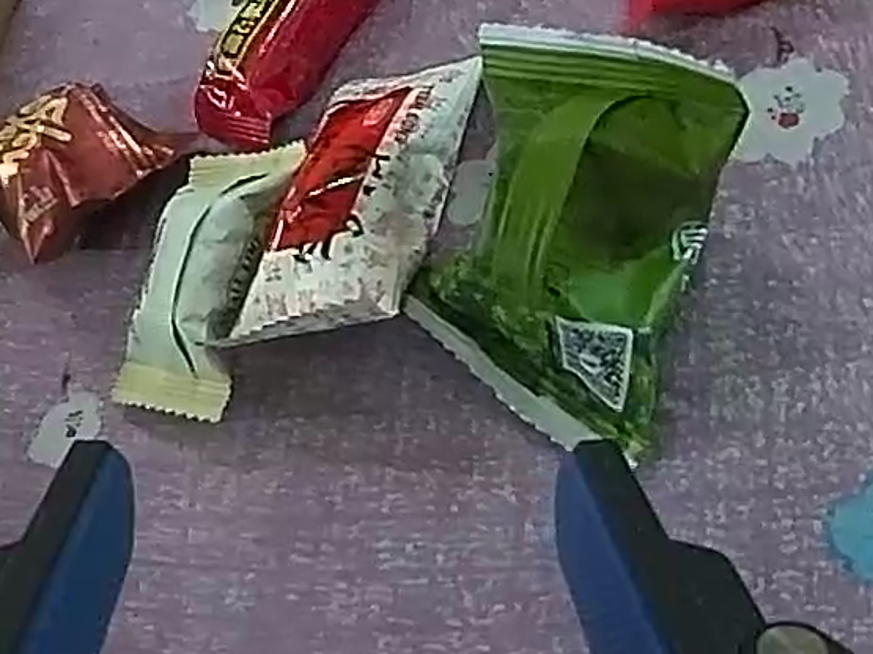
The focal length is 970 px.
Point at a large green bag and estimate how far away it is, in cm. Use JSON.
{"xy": [581, 231], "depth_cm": 13.5}
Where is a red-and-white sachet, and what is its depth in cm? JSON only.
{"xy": [360, 208], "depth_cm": 16.7}
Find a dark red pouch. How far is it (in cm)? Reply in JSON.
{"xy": [54, 161], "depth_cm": 20.6}
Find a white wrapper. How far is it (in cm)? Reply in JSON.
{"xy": [195, 302], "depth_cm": 17.3}
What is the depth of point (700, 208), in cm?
14.0
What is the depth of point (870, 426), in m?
0.121
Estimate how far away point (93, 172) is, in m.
0.205
